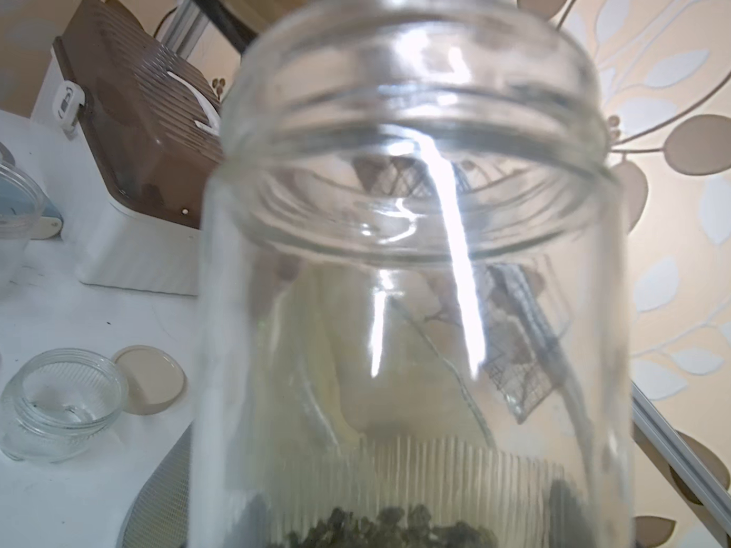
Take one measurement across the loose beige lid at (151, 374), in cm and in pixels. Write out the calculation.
True size ≈ 8.6 cm
Edge pixels: (144, 345), (160, 411)
Size in pixels = √((160 - 144)² + (411 - 345)²) = 68 px
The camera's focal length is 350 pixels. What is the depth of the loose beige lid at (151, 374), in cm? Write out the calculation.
Depth = focal length · true size / size in pixels = 350 · 8.6 / 68 = 44.3 cm
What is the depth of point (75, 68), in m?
0.484
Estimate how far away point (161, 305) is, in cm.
53.4
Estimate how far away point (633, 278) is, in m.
0.470
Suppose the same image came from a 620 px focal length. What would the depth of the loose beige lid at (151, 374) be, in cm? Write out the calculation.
Depth = focal length · true size / size in pixels = 620 · 8.6 / 68 = 78.4 cm
